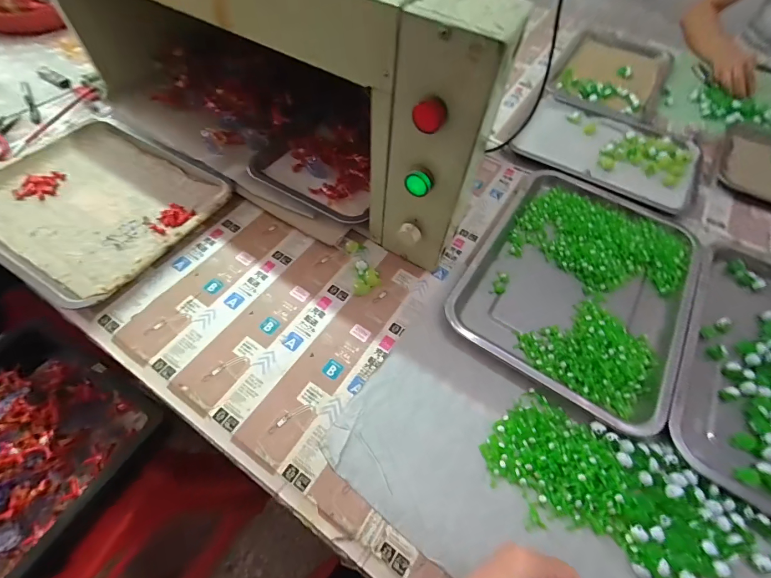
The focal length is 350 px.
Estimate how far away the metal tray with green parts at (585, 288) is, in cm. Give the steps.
Endpoints: (473, 249), (679, 361)
Real size ~ 31.7 cm
Size in the image = sqrt((679 - 473)**2 + (361 - 249)**2) = 234 px
Depth = focal length * real size / size in the image = 350 * 31.7 / 234 = 47.4 cm
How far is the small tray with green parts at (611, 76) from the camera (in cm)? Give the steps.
Endpoints: (557, 59), (659, 93)
Real size ~ 22.9 cm
Size in the image = sqrt((659 - 557)**2 + (93 - 59)**2) = 108 px
Depth = focal length * real size / size in the image = 350 * 22.9 / 108 = 74.2 cm
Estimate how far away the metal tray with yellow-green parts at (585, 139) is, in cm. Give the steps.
Endpoints: (531, 118), (694, 184)
Real size ~ 30.8 cm
Size in the image = sqrt((694 - 531)**2 + (184 - 118)**2) = 176 px
Depth = focal length * real size / size in the image = 350 * 30.8 / 176 = 61.2 cm
